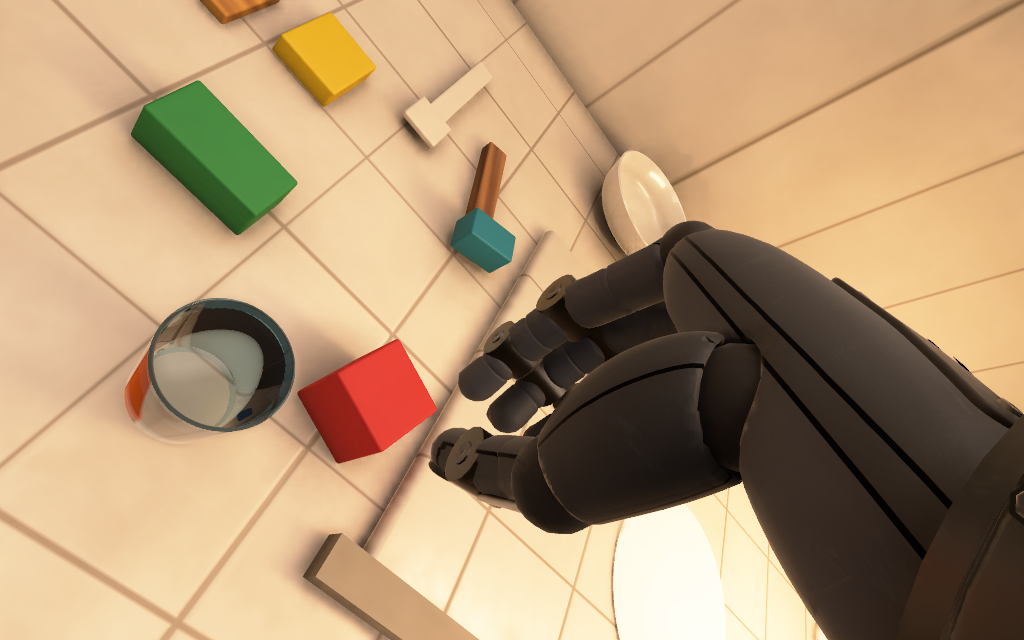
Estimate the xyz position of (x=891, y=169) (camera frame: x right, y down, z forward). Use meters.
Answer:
(0.438, -0.174, 0.638)

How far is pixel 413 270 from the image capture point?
421mm

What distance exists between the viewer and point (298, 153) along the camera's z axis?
1.246 ft

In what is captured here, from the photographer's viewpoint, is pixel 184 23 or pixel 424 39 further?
pixel 424 39

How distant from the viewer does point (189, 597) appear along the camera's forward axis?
0.26 meters

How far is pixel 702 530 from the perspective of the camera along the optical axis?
56.7 cm

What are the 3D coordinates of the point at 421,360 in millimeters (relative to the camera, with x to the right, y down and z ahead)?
(-65, 29, 400)

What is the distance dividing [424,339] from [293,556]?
16.7 centimetres

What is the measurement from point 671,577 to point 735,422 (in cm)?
49.6

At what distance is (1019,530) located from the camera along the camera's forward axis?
0.133ft

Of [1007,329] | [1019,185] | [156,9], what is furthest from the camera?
[1007,329]

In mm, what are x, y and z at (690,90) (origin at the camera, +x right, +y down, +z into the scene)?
(213, -274, 659)

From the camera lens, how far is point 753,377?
75 millimetres

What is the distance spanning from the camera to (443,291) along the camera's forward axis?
436 millimetres

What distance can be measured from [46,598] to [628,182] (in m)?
0.65

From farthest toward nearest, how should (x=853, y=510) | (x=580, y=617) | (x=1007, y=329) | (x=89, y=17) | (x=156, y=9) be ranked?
(x=1007, y=329), (x=580, y=617), (x=156, y=9), (x=89, y=17), (x=853, y=510)

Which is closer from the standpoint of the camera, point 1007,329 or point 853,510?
point 853,510

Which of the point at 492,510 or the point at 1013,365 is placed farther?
the point at 1013,365

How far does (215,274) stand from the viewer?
314 mm

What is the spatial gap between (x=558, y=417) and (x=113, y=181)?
0.31m

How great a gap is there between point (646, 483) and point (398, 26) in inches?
20.52

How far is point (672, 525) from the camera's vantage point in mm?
531

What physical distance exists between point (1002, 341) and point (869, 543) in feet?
2.97
